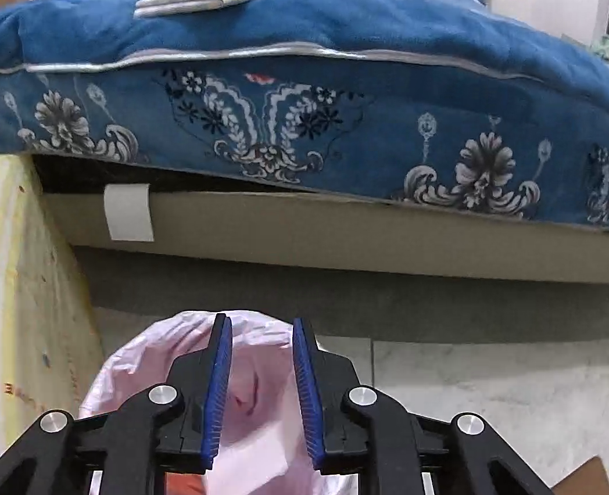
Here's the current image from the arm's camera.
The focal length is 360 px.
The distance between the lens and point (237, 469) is 0.35 m.
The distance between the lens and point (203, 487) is 0.35 m.
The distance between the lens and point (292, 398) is 0.40 m.
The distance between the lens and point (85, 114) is 0.40 m.
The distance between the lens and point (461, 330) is 0.72 m.
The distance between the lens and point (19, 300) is 0.26 m.
